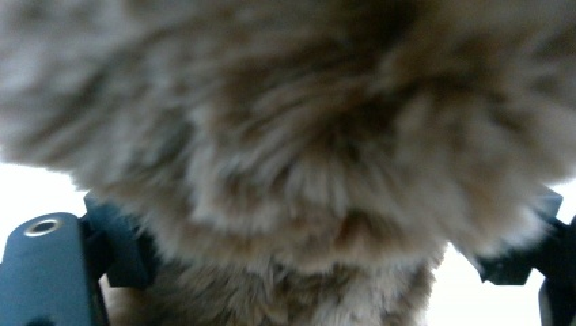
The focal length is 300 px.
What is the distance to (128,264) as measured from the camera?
69mm
